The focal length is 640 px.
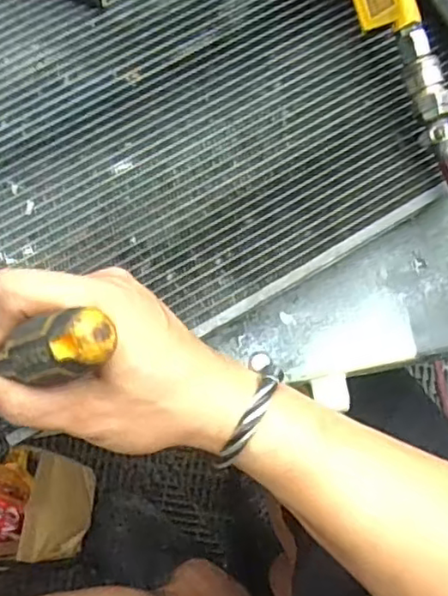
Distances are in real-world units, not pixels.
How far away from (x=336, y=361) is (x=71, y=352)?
0.203 meters

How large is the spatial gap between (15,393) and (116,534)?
0.700m

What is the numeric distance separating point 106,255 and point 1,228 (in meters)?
0.067

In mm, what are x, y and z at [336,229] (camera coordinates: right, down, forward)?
(70, -42, 404)

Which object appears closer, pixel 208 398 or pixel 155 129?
pixel 208 398

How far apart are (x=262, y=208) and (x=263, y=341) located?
8.5 centimetres

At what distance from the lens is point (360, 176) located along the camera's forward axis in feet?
1.344

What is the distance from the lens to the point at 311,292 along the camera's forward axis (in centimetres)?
42.4

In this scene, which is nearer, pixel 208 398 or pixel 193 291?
pixel 208 398

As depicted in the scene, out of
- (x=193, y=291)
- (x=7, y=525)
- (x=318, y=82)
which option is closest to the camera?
(x=193, y=291)

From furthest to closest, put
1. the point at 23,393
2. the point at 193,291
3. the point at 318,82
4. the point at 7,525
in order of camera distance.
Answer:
the point at 7,525 > the point at 318,82 > the point at 193,291 > the point at 23,393

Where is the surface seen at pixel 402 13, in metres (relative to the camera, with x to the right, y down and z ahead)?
(0.104, -0.165, 0.387)

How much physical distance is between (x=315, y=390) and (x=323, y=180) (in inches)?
5.31

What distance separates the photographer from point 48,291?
294mm

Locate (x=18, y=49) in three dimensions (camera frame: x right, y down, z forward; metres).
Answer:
(-0.132, -0.159, 0.436)

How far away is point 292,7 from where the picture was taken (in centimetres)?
44.1

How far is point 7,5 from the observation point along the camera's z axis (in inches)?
17.38

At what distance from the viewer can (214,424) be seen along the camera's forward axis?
1.029 ft

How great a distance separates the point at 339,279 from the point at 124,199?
148 millimetres

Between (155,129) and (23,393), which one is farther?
(155,129)

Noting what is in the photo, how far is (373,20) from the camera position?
15.69 inches

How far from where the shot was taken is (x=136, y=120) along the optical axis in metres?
0.423

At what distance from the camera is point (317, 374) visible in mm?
412
